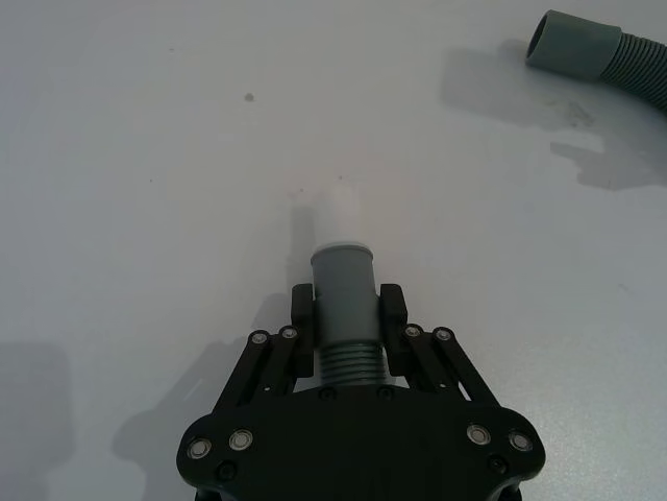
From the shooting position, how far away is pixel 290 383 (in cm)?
14.0

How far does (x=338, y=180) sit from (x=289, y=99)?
0.193 feet

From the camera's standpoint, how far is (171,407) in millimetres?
155

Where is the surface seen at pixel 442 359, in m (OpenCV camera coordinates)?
(0.038, 0.037, 0.140)

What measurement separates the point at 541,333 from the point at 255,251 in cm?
13.3

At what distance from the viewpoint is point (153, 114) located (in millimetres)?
214

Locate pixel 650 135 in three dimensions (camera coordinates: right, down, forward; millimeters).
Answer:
(187, -69, 238)

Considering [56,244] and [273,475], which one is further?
[56,244]

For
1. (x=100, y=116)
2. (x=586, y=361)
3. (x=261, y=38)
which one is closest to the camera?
(x=586, y=361)

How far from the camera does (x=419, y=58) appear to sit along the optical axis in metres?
0.25

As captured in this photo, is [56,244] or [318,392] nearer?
[318,392]

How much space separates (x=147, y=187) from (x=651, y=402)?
24.3 centimetres

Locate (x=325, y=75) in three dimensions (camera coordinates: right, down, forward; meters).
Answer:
(-0.004, -0.102, 0.237)

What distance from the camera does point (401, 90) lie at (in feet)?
0.78

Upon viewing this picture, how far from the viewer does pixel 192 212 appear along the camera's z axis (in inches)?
7.54

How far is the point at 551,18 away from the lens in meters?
0.23

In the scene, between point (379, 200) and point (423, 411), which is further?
point (379, 200)

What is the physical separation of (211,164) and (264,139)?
0.03 meters

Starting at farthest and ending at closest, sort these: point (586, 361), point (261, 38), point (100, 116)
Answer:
point (261, 38) → point (100, 116) → point (586, 361)

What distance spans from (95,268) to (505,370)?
0.592ft

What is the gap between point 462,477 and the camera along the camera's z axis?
8.8cm

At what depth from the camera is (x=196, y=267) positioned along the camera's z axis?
0.592 ft

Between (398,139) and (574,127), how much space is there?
0.11 meters
